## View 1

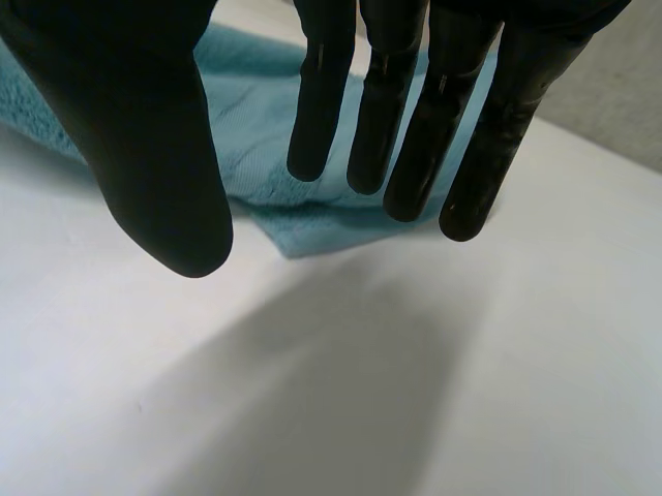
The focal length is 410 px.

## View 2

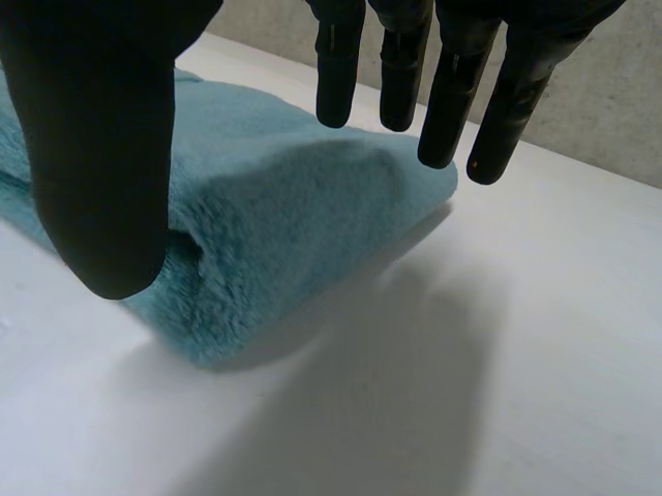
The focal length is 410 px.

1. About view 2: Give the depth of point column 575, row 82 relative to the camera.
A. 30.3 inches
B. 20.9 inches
B.
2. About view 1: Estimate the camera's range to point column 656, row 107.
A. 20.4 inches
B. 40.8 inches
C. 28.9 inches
A.
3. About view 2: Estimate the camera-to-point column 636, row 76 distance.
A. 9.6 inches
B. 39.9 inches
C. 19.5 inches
C.
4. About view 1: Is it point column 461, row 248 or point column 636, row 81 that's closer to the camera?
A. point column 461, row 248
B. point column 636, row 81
A.
